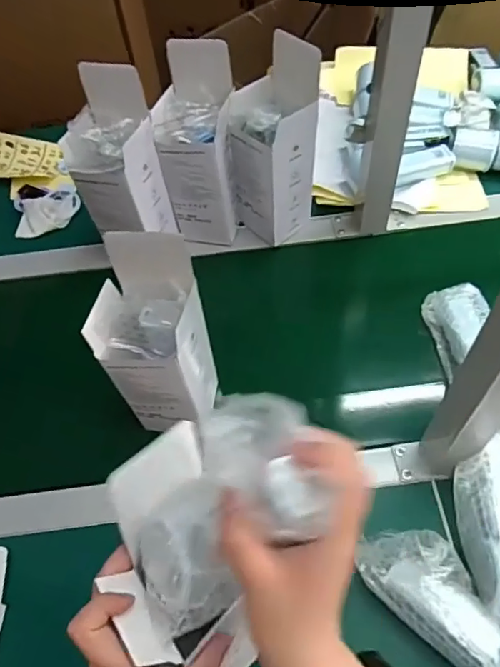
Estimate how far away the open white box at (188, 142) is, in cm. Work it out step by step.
Edges: (191, 39), (195, 242)
Actual size ≈ 25.3 cm
Size in the image = √((195 - 191)² + (242 - 39)²) = 203 px
Focal length ≈ 530 px
Depth = focal length · actual size / size in the image = 530 · 25.3 / 203 = 66.1 cm
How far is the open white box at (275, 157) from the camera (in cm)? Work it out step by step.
Edges: (278, 29), (265, 242)
Actual size ≈ 26.2 cm
Size in the image = √((278 - 265)² + (242 - 29)²) = 213 px
Depth = focal length · actual size / size in the image = 530 · 26.2 / 213 = 65.2 cm
